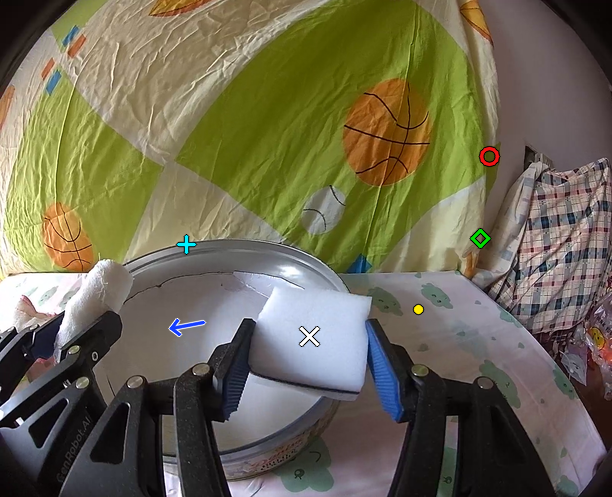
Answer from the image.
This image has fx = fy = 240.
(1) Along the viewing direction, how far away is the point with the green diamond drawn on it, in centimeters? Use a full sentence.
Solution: The estimated depth of the point with the green diamond drawn on it from the camera is 32.1 cm.
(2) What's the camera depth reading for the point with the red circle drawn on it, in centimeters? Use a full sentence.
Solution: The point with the red circle drawn on it is at a depth of 27.1 cm.
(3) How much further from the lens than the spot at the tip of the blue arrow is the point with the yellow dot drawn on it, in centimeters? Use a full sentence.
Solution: Along the optical axis, the point with the yellow dot drawn on it is offset behind the spot at the tip of the blue arrow by 6.5 cm.
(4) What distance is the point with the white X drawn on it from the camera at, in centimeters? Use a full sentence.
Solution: Relative to the camera, the point with the white X drawn on it sits at a depth of 10.8 cm.
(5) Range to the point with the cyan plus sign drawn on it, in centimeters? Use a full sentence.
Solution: From the viewpoint of this photo, the point with the cyan plus sign drawn on it is 28.0 cm away.
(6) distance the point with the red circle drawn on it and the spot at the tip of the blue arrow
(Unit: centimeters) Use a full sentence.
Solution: As the crow flies, the point with the red circle drawn on it to the spot at the tip of the blue arrow is 51.4 cm.
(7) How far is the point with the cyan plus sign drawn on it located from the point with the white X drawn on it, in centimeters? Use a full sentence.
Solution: The estimated distance from the point with the white X drawn on it to the point with the cyan plus sign drawn on it is 24.3 cm.
